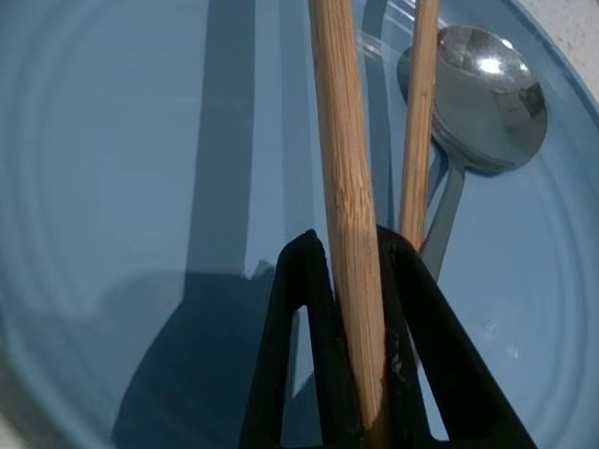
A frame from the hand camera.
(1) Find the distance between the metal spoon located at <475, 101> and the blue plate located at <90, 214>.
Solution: Best guess: 125 mm.
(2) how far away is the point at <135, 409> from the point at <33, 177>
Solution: Approximately 52 mm.
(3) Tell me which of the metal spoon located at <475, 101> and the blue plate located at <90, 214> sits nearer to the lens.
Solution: That would be the blue plate.
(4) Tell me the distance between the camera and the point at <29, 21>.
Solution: Estimated at 146 mm.
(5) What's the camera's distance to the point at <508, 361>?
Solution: Depth: 169 mm.
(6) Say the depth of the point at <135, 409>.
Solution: Somewhere near 120 mm.
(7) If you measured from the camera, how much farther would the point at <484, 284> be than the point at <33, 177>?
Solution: The gap is 50 mm.
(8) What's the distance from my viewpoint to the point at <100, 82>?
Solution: That's 154 mm.
